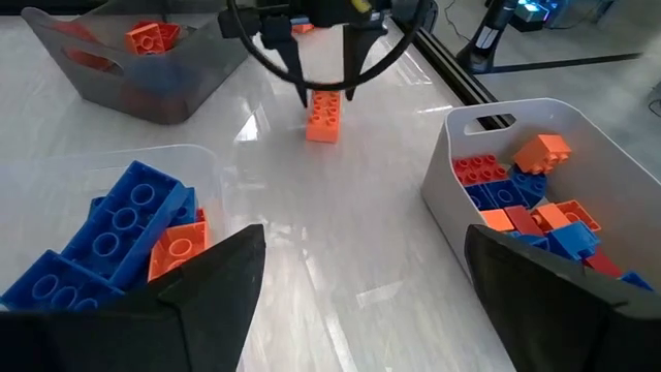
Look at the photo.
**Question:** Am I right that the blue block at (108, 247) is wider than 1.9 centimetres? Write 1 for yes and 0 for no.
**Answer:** 1

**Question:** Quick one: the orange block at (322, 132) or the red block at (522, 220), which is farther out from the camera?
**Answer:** orange block

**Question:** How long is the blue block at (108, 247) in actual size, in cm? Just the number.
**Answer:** 6.3

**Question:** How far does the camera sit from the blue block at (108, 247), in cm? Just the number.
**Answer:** 18.4

